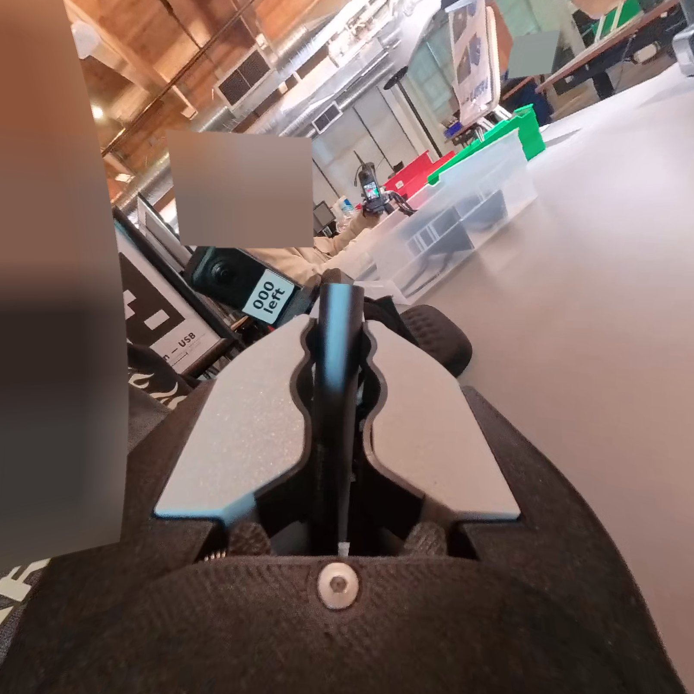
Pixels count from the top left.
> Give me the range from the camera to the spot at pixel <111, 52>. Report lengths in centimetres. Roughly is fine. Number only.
285
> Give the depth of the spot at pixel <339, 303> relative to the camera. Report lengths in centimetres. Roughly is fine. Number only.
12
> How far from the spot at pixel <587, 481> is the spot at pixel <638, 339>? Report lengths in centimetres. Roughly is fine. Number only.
10
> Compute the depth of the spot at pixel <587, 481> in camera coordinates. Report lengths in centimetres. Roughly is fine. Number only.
17
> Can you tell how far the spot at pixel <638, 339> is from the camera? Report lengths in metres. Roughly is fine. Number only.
0.21
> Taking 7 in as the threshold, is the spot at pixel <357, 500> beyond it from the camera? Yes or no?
yes
